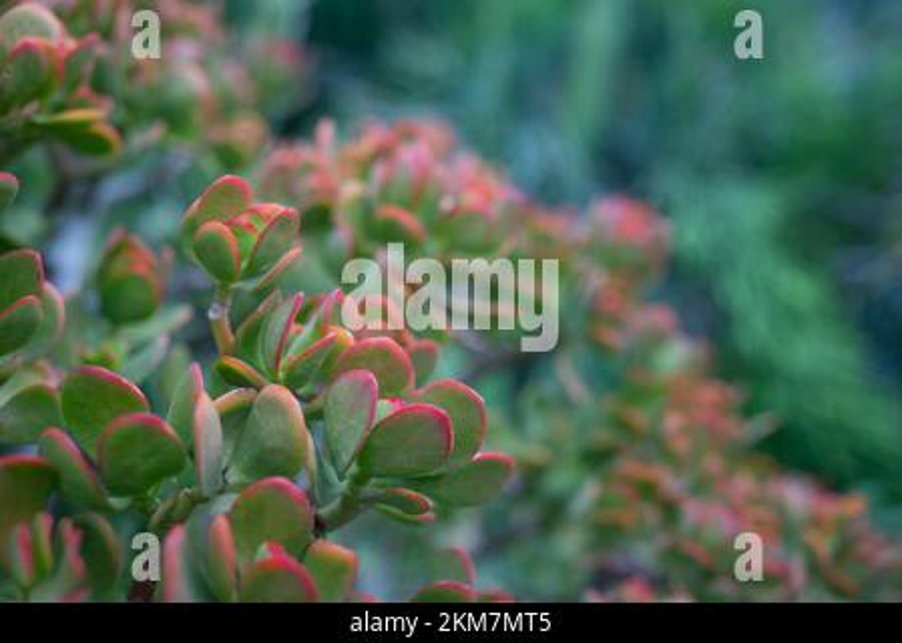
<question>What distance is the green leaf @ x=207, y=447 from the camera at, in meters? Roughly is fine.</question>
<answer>0.47 m</answer>
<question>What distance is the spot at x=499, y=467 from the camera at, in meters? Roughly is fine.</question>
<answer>0.52 m</answer>
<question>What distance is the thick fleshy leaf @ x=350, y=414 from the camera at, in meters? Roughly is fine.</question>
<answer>0.48 m</answer>
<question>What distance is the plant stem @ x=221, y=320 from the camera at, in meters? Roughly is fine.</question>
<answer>0.53 m</answer>
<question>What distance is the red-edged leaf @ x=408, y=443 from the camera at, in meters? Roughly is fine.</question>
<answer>0.48 m</answer>
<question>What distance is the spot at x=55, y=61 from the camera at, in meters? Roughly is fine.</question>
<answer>0.56 m</answer>
